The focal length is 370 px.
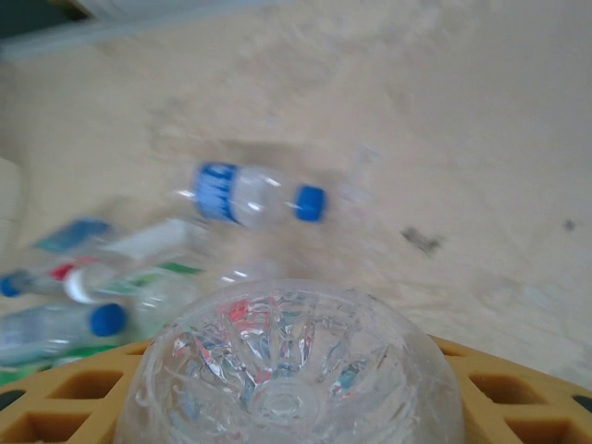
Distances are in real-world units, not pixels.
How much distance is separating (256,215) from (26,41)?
2.058 feet

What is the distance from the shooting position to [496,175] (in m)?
0.283

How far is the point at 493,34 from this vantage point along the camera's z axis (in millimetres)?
312

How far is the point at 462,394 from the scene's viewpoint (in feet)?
0.209

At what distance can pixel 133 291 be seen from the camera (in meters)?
0.364

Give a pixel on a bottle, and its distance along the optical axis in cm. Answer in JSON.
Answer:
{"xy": [292, 365], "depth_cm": 7.0}

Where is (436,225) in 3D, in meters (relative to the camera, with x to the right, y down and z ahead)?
(0.114, 0.004, 0.292)

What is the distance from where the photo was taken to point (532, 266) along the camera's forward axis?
25.8cm

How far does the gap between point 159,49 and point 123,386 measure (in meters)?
0.515

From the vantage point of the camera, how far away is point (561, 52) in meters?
0.287

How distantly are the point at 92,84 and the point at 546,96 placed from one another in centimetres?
55.6

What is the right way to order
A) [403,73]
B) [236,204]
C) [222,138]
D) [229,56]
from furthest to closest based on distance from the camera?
[229,56] > [222,138] > [403,73] > [236,204]

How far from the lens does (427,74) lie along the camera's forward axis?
0.327 metres

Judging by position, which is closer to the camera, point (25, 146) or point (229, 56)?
point (229, 56)

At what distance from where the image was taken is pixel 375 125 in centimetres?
33.5

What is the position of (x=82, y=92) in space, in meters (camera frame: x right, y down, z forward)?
(-0.311, -0.188, 0.532)

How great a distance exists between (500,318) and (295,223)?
0.595 ft

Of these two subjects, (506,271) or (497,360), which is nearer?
(497,360)
